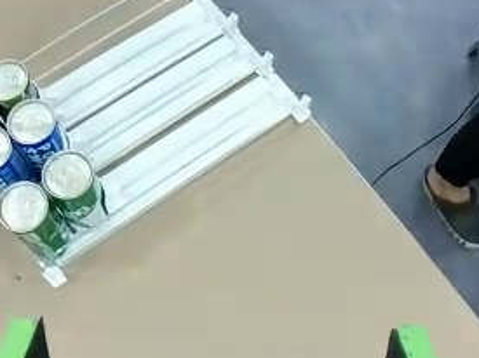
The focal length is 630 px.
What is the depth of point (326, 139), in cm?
77.2
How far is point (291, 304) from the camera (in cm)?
69.9
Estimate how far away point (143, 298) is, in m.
0.70
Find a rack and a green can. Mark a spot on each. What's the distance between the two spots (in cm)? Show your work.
Rack: at (175, 99), depth ≈ 78.7 cm
Green can: at (26, 212), depth ≈ 59.2 cm
Difference in the image plane ≈ 18.7 cm
Depth difference = 78.7 - 59.2 = 19.5 cm
Straight-line distance = √(difference in the image plane² + depth difference²) = √(18.7² + 19.5²) = 27.0 cm
